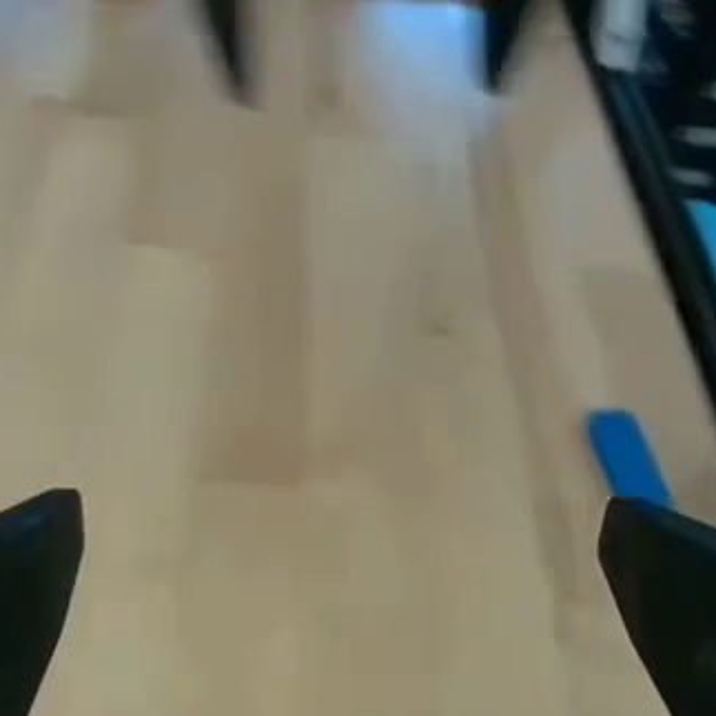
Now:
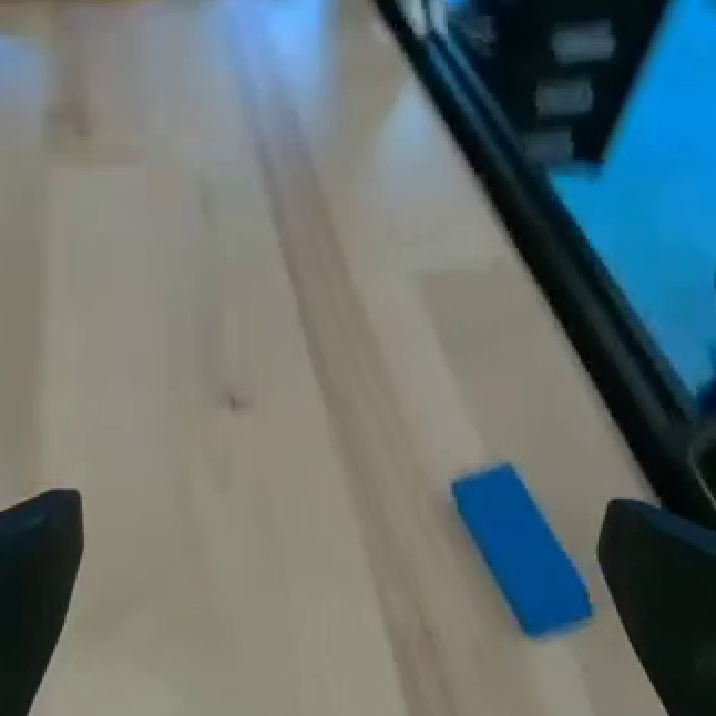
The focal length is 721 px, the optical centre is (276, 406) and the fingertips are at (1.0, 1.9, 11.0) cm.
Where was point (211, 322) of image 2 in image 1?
[425, 271]
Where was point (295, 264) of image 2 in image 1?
[489, 242]
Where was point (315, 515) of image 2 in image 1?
[491, 418]
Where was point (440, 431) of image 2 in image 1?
[582, 380]
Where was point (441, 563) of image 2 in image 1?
[573, 466]
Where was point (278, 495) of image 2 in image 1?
[466, 399]
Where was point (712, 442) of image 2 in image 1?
out of view
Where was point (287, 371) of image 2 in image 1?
[477, 316]
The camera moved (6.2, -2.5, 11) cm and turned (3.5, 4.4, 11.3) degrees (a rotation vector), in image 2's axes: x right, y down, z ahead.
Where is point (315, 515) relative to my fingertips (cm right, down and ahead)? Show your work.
In image 1: (491, 418)
Lens distortion: small
Without the rotation = (491, 418) rotated by (-3.5, -4.4, -11.3) degrees = (435, 425)
Shift in x = 435 - 315 = 120 px
Pixels from centre = 435 - 276 = 159 px
Depth = (focal length * move right - pixels from centre * move ahead) / shift = (721 * 6.2 - 159 * 11) / 120 = (4470.2 - 1749) / 120 = 2721.2 / 120 = 22.7 cm
Right of the camera = (x - centre x) * depth / focal length = (315 - 276) * 22.7 / 721 = 1.2 cm
Down from the camera = (y - centre y) * depth / focal length = (515 - 406) * 22.7 / 721 = 3.4 cm
From the fingertips = (right, down, depth) - fingertips = (1.2, 3.4, 22.7) - (1.0, 1.9, 11.0) = (0.2, 1.5, 11.7) cm
Would the fingertips close on that exact spot? no
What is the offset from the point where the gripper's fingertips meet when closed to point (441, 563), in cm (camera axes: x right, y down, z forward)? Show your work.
In image 1: (573, 466)
Lens distortion: small
Without the rotation = (573, 466) rotated by (-3.5, -4.4, -11.3) degrees = (522, 455)
Shift in y = 455 - 563 = -108 px
Pixels from centre = 455 - 406 = 49 px
Depth = (focal length * move down - pixels from centre * move ahead) / shift = (721 * (-2.5) - 49 * 11) / (-108) = (-1802.5 - 539) / (-108) = -2341.5 / (-108) = 21.7 cm
Right of the camera = (x - centre x) * depth / focal length = (441 - 276) * 21.7 / 721 = 5.0 cm
Down from the camera = (y - centre y) * depth / focal length = (563 - 406) * 21.7 / 721 = 4.7 cm
From the fingertips = (right, down, depth) - fingertips = (5.0, 4.7, 21.7) - (1.0, 1.9, 11.0) = (4.0, 2.8, 10.7) cm
Would the fingertips close on that exact spot? no
